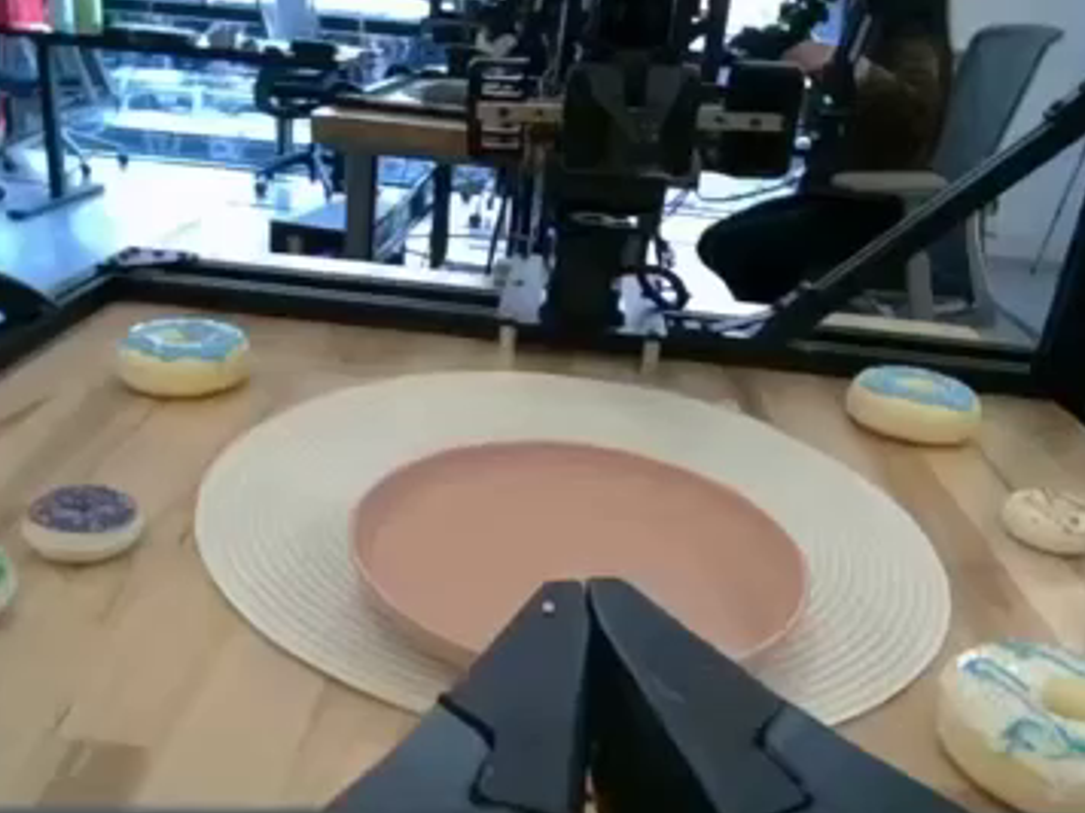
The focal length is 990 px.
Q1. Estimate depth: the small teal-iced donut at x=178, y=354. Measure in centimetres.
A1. The small teal-iced donut at x=178, y=354 sits about 59.9 centimetres away.

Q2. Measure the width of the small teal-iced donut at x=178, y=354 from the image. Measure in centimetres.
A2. About 7.5 centimetres.

